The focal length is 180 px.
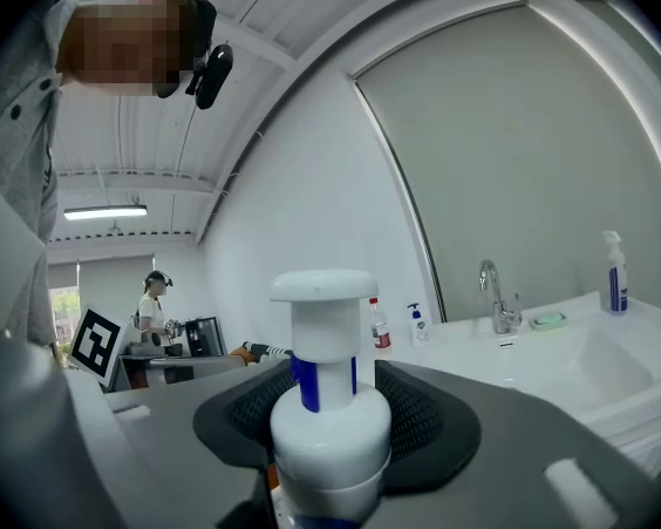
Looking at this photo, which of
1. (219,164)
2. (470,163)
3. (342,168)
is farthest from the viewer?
(219,164)

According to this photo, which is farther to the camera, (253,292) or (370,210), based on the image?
(253,292)

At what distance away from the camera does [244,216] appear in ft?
5.54

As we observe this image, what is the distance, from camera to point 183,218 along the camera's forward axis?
8.120 ft

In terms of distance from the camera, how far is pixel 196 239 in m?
2.99

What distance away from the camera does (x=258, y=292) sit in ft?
5.11

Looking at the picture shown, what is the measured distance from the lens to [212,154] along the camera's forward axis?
5.268 ft

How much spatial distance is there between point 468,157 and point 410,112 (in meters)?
0.42

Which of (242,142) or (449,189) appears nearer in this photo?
(449,189)

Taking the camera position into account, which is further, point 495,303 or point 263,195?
point 263,195

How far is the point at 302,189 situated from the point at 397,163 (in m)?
0.59

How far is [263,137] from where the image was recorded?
142.7 centimetres

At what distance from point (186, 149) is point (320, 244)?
186.9cm

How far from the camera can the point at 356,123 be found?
801 millimetres

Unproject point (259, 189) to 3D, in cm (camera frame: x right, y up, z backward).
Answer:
(-63.4, 67.1, -146.5)

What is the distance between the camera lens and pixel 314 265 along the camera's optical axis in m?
1.05

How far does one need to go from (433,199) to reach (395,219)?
0.818ft

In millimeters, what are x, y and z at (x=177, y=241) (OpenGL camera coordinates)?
(-2919, 462, -2783)

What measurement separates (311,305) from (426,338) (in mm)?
667

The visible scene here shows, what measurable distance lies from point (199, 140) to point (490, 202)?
2383 mm

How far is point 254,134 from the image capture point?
148.1 cm

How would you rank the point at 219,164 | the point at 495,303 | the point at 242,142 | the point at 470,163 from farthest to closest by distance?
the point at 219,164 → the point at 242,142 → the point at 470,163 → the point at 495,303

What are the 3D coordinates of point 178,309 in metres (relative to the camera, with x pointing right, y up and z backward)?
(-2.664, -0.762, -2.516)
